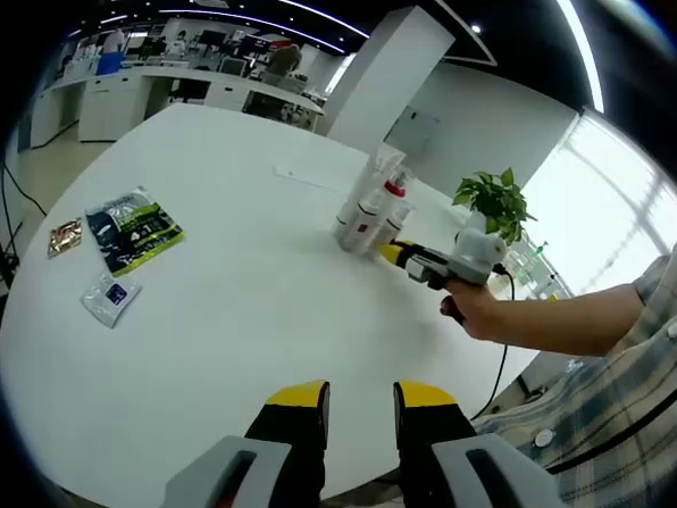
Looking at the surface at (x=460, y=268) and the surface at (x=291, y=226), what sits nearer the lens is the surface at (x=460, y=268).
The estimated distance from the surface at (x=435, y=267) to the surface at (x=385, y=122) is 283.0 cm.
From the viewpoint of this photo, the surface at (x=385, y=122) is 259.0 cm away.
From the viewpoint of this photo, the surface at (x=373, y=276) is 39.4 cm away.
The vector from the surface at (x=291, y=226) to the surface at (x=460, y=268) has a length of 27.1 cm.
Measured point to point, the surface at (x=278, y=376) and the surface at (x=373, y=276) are 23.7 cm apart.
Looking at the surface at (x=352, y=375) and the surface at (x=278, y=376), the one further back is the surface at (x=352, y=375).
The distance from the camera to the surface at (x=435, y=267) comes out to 32.4 cm.
